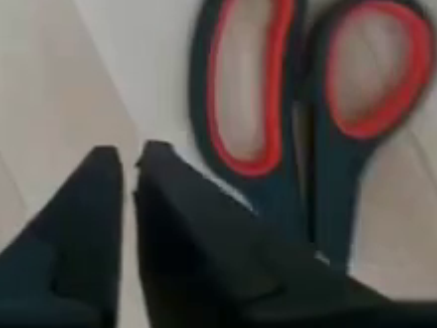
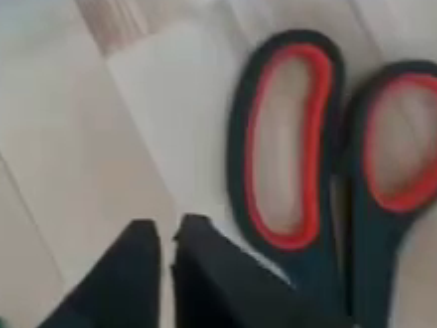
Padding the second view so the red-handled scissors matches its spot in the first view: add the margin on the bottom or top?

bottom

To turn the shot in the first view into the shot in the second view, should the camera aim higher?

yes

